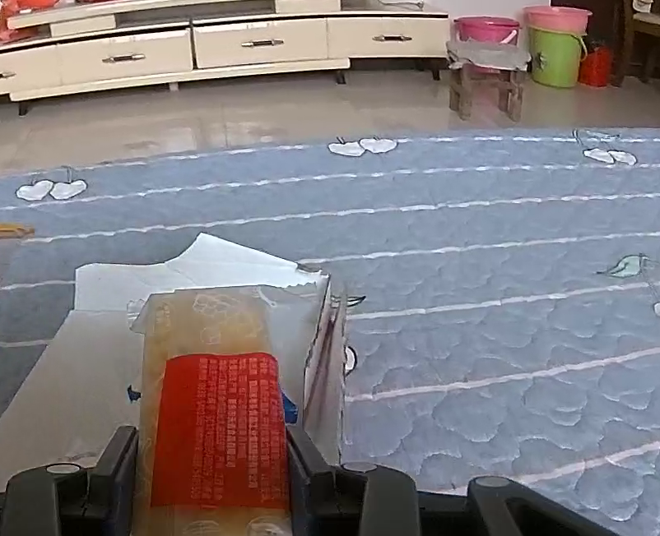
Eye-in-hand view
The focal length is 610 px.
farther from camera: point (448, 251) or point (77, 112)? Point (77, 112).
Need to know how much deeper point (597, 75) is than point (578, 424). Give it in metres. ~2.23 m.
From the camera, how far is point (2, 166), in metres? ~1.88 m.
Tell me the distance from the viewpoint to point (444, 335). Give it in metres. ~0.33 m.
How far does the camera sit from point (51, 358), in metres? ~0.30 m.
